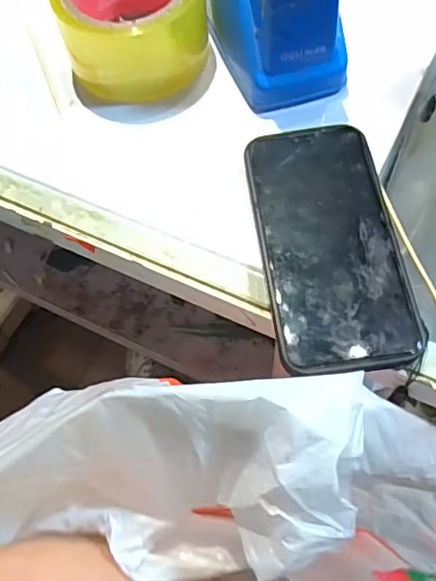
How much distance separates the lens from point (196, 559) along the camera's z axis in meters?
0.257

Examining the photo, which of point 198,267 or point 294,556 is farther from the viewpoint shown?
point 198,267

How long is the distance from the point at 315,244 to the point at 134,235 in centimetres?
11.1

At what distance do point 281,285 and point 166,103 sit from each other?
0.177m

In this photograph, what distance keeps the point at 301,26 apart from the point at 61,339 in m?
0.909

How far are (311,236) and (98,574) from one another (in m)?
0.208

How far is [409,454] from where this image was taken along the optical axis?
218 millimetres

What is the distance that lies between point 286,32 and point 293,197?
0.337ft

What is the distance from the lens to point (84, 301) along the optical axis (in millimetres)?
515

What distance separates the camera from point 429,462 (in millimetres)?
218

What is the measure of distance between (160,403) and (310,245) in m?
0.151

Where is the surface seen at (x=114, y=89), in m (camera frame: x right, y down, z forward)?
(-0.072, -0.139, 0.393)

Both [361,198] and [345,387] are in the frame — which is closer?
[345,387]

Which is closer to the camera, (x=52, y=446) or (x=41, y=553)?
(x=52, y=446)

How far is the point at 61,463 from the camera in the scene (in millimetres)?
233

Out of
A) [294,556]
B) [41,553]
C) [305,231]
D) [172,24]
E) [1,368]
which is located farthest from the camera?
[1,368]

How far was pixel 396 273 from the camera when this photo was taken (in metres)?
0.307

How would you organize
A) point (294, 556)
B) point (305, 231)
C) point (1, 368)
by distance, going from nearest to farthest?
point (294, 556) → point (305, 231) → point (1, 368)

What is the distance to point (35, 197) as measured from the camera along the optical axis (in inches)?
14.27

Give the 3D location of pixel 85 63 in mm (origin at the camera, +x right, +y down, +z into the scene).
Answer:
(-89, -153, 383)

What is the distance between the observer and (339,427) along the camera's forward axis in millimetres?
203

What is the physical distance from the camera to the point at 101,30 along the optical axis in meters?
0.358

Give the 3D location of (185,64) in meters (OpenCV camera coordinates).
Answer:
(-0.022, -0.155, 0.391)
